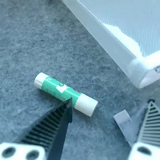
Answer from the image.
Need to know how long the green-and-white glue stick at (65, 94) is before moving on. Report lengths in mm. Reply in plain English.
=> The physical length of the green-and-white glue stick at (65, 94) comes to roughly 85mm.
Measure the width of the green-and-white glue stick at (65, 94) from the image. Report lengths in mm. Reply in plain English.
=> To fit around the green-and-white glue stick at (65, 94), the fingers should spread 20mm.
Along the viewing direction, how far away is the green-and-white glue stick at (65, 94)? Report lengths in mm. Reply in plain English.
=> In camera coordinates, the green-and-white glue stick at (65, 94) has a depth of 182mm.
